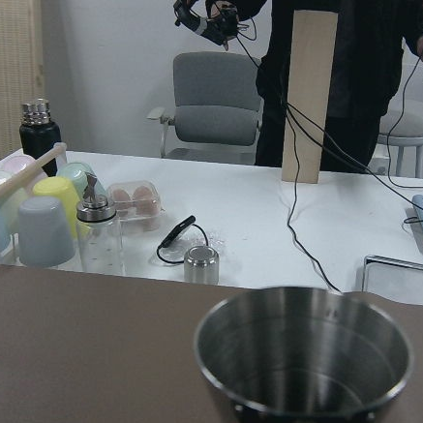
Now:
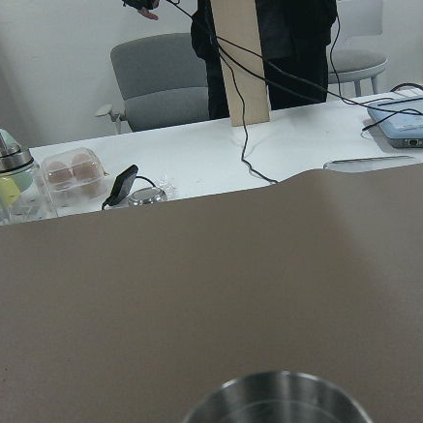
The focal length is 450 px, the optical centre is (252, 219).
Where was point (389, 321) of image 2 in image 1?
out of view
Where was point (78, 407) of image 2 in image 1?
out of view
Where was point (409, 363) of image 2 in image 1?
out of view
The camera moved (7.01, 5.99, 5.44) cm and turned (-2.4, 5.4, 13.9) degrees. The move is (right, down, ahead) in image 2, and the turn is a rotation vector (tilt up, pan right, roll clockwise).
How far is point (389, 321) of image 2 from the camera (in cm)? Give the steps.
In image 1: out of view, so can't triangulate
Depth by eye ≈ 29.5 cm
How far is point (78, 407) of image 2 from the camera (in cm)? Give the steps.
In image 1: out of view, so can't triangulate
Depth by eye ≈ 26.9 cm
